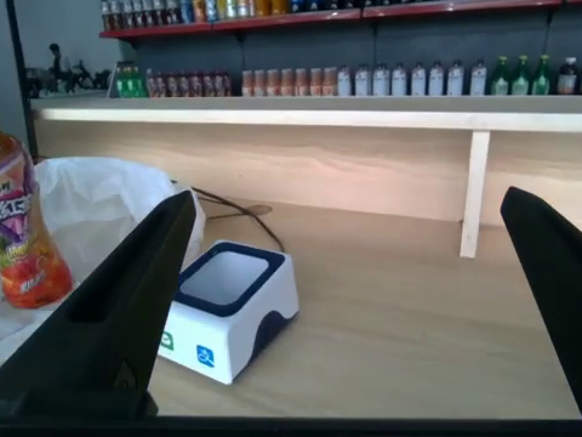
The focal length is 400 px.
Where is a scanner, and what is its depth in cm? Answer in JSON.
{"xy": [227, 310], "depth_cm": 32.9}
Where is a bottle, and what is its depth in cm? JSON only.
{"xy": [3, 208], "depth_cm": 41.2}
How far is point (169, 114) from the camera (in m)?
0.613
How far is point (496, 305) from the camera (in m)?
0.412
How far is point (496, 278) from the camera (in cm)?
45.7
